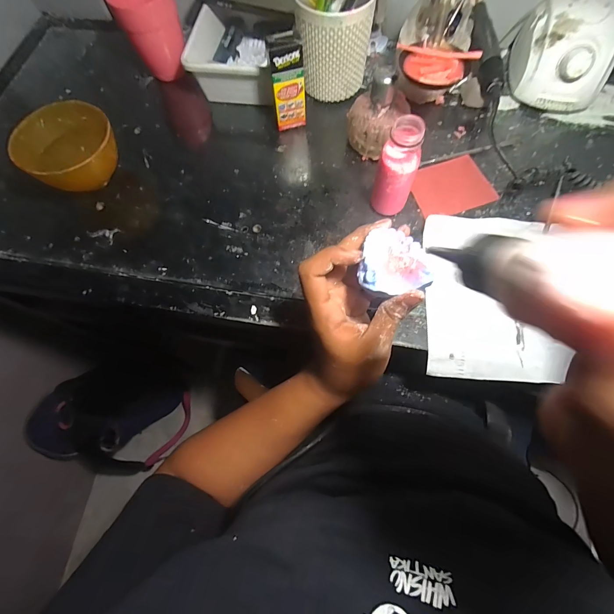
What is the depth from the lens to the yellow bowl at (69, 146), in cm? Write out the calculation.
Opposite edges: (7, 145), (117, 145)
True size across the line of sight ~ 13.7 cm
Size in pixels = 117 - 7 = 110 px
Focal length ~ 320 px
Depth = focal length * true size / size in pixels = 320 * 13.7 / 110 = 39.9 cm
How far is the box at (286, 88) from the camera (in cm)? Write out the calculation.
Opposite edges: (284, 32), (297, 127)
True size across the line of sight ~ 12.0 cm
Size in pixels = sqrt((297 - 284)**2 + (127 - 32)**2) = 96 px
Depth = focal length * true size / size in pixels = 320 * 12.0 / 96 = 40.0 cm
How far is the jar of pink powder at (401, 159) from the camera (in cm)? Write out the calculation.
Opposite edges: (414, 114), (382, 215)
True size across the line of sight ~ 11.3 cm
Size in pixels = sqrt((414 - 382)**2 + (215 - 114)**2) = 106 px
Depth = focal length * true size / size in pixels = 320 * 11.3 / 106 = 34.1 cm
